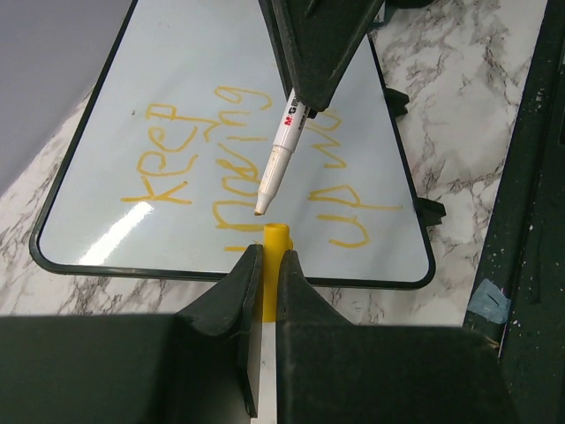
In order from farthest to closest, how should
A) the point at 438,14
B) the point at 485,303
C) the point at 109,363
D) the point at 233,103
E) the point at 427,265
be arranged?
the point at 438,14 > the point at 233,103 > the point at 485,303 > the point at 427,265 > the point at 109,363

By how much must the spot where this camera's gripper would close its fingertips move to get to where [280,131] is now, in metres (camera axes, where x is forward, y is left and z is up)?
(-0.003, -0.004, 0.055)

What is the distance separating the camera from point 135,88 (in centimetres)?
32.5

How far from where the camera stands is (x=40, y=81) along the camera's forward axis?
603mm

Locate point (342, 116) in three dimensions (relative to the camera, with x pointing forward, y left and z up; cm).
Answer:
(35.7, -6.0, 10.3)

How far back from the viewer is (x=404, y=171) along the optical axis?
32.9 cm

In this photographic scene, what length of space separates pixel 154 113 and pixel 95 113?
0.162 feet

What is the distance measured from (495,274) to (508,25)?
32.5 centimetres

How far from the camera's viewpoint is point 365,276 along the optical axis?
26.2 cm

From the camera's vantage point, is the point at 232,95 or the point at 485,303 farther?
the point at 232,95

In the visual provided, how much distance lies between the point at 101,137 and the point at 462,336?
31.6cm

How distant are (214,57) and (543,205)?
1.169ft

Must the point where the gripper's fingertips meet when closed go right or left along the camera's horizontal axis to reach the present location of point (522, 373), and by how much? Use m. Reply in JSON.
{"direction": "right", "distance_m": 0.028}

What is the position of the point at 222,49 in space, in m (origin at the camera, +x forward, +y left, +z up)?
(0.380, 0.069, 0.184)

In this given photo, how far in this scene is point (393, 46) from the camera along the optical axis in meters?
0.47

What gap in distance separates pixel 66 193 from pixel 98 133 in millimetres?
63

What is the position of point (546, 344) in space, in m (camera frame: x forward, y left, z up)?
(0.266, -0.204, -0.099)

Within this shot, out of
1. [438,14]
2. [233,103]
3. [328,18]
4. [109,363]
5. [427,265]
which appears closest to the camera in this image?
[109,363]

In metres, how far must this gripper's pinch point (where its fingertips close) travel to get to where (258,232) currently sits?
0.12

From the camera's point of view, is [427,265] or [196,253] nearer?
[196,253]

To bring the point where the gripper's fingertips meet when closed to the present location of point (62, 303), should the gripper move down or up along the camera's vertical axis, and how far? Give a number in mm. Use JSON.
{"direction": "down", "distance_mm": 91}

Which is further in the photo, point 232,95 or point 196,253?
point 232,95

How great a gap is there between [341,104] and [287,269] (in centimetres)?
28.9

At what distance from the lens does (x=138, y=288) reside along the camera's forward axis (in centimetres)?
40.7

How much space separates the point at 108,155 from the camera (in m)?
0.28

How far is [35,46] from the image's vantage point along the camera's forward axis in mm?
584

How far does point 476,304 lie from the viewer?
0.989 ft
